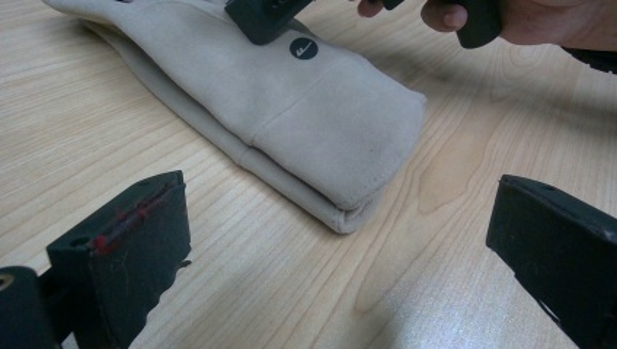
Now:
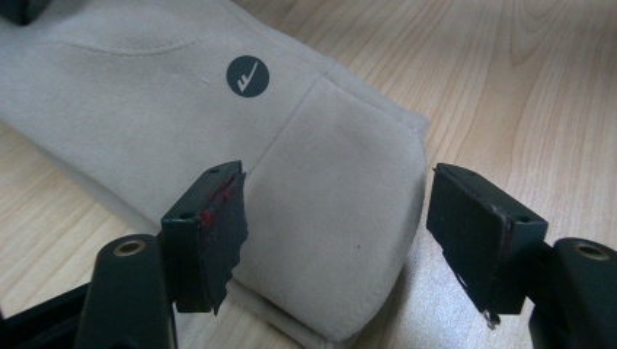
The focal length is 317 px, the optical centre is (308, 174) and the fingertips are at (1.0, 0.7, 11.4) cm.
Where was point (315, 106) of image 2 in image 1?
[346, 69]
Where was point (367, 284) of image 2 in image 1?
[376, 171]
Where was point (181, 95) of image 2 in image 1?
[257, 50]
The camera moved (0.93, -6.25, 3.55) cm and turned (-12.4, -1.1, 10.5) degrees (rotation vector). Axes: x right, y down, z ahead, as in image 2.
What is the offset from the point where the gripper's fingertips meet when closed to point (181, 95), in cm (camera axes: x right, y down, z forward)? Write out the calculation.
Match in image 1: (257, 50)
Lens distortion: small
With the camera's turn undone = (257, 50) rotated by (12.4, 1.1, -10.5) degrees = (227, -24)
Disparity in y = -24 − 95 = -119 px
Pixels from centre = -24 − 174 = -198 px
Depth = (focal length × move down − pixels from centre × move ahead) ÷ disparity = (317 × (-6.25) − (-198) × 3.55) ÷ (-119) = (-1981.25 − (-702.9)) ÷ (-119) = -1278.35 ÷ (-119) = 10.7 cm
Right of the camera = (x − centre x) × depth ÷ focal length = (181 − 308) × 10.7 ÷ 317 = -4.3 cm
Down from the camera = (y − centre y) × depth ÷ focal length = (95 − 174) × 10.7 ÷ 317 = -2.7 cm
Offset = (right, down, depth) − fingertips = (-4.3, -2.7, 10.7) − (1.0, 0.7, 11.4) = (-5.3, -3.4, -0.7) cm
If I closed now, would that point be between the fingertips? no
